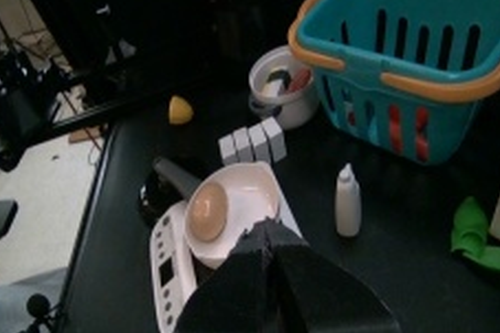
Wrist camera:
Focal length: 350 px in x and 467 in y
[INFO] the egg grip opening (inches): 2
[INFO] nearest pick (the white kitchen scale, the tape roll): white kitchen scale
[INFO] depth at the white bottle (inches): 15
